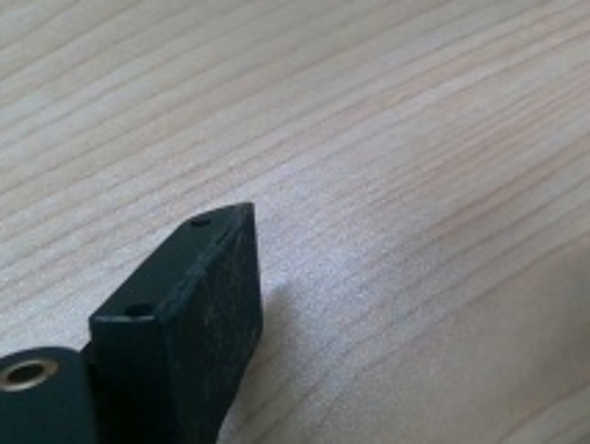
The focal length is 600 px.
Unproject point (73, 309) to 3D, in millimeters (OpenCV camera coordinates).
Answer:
(-39, 16, 115)

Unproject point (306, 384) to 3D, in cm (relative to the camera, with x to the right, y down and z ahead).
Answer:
(0.2, 2.7, 10.2)

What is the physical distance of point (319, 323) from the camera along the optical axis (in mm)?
107

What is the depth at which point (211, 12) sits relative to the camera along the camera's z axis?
14.8 cm

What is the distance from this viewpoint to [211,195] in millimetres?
123

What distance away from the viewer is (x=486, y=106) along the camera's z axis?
124mm

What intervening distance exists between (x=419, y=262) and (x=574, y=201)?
33 mm

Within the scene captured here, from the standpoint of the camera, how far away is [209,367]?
3.03 inches

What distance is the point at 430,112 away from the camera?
0.125 meters

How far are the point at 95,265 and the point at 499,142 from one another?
82 millimetres

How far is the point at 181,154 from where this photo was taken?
129 millimetres

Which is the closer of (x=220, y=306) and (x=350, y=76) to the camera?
(x=220, y=306)

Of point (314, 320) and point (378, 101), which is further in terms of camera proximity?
point (378, 101)

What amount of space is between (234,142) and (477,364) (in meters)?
0.066

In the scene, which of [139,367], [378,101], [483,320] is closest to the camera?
[139,367]

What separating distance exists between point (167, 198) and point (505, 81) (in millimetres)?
76

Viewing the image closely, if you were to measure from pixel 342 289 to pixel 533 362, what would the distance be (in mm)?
36

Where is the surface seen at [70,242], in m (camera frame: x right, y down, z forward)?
(-0.042, 0.004, 0.122)

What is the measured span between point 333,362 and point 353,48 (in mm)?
72

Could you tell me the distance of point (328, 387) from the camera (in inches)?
3.98

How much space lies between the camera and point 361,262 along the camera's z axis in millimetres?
111

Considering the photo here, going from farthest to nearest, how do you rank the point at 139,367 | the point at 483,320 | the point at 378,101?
the point at 378,101 → the point at 483,320 → the point at 139,367

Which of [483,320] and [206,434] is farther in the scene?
[483,320]
